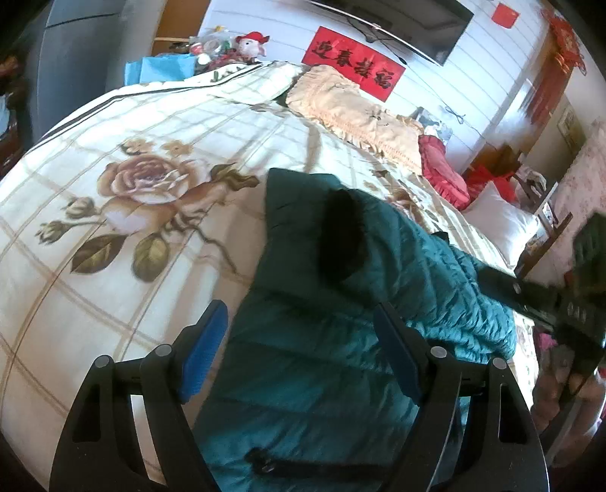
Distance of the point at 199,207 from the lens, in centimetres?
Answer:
Seen from the camera, the point at 199,207 lies at a depth of 25 centimetres.
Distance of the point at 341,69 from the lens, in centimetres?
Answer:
Seen from the camera, the point at 341,69 lies at a depth of 91 centimetres.
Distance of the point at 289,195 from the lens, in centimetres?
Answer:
Seen from the camera, the point at 289,195 lies at a depth of 24 centimetres.
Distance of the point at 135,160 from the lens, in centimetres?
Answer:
Seen from the camera, the point at 135,160 lies at a depth of 26 centimetres.
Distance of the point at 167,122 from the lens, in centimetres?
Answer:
Seen from the camera, the point at 167,122 lies at a depth of 36 centimetres.
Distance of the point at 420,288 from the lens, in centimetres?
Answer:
Seen from the camera, the point at 420,288 lies at a depth of 19 centimetres.
